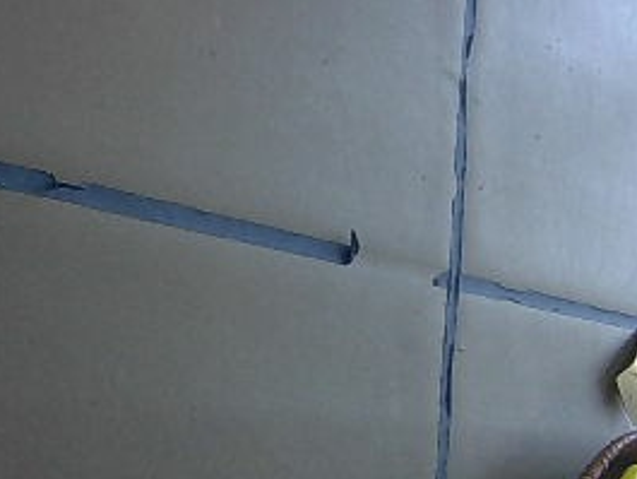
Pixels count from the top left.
Question: please estimate depth for the point at 525,417
In cm, please. Digits only.
Answer: 67.1

Question: Along the viewing direction, how far away is the point at 373,246 in cm? Digits only.
Answer: 57.1

Question: Guess how far the point at 66,1 is from the lens. In cm, please. Digits only.
Answer: 43.5

Question: From the camera's point of view, is the point at 253,424 more than 90 cm away? Yes or no?
Answer: No

